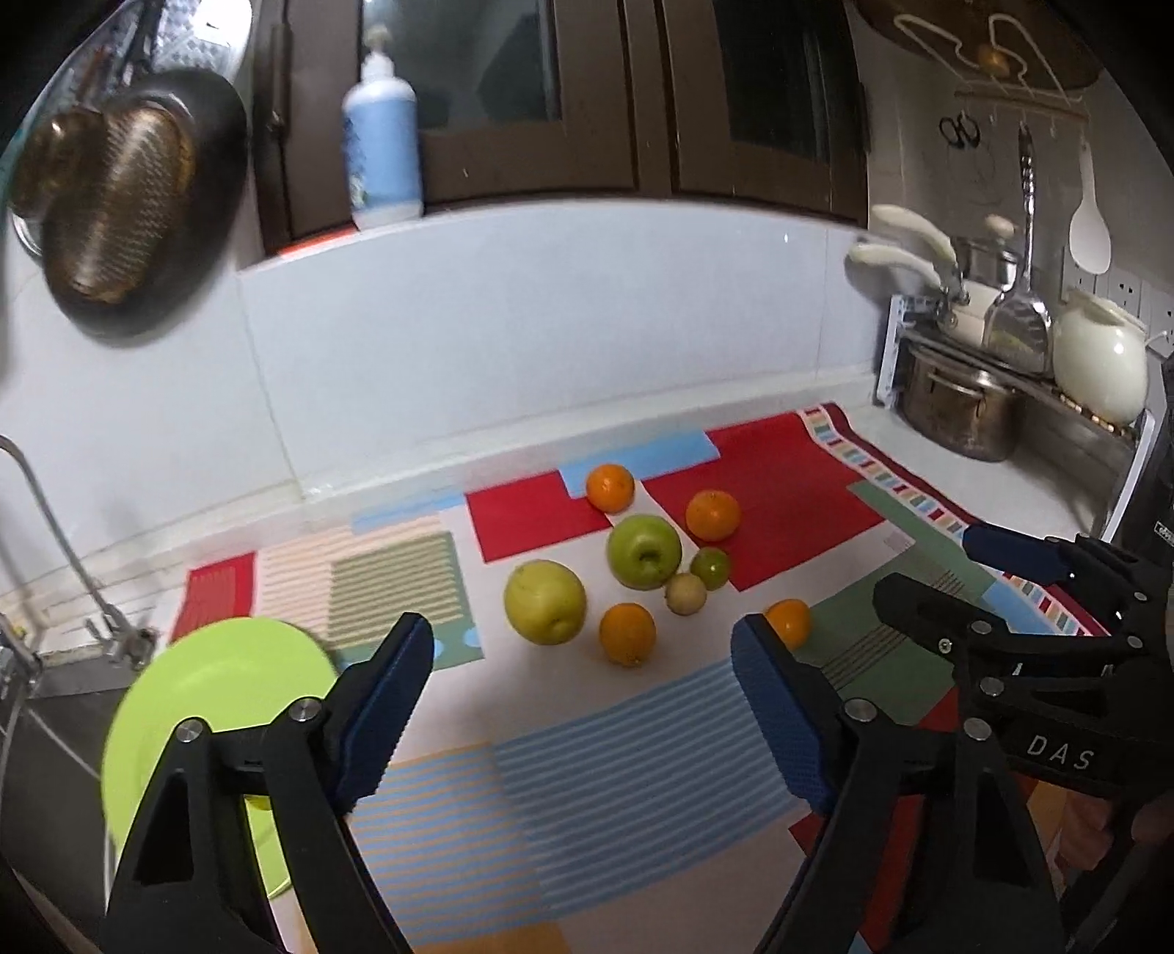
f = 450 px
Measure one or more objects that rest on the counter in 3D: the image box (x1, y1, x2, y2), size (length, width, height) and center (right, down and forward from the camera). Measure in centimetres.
1. orange fruit: [599, 602, 656, 667], [2.8, 2.6, 2.8], [2.3, 9.3, 24.2] cm
2. green apple: [503, 560, 587, 645], [4.6, 3.3, 4.4], [-2.4, 7.7, 25.7] cm
3. small beige fruit: [665, 573, 707, 616], [2.3, 1.6, 2.2], [6.1, 7.6, 27.1] cm
4. green apple: [606, 514, 682, 591], [4.7, 2.9, 4.4], [3.7, 5.3, 28.9] cm
5. green lime: [690, 547, 731, 591], [2.4, 2.0, 2.4], [8.2, 6.3, 28.7] cm

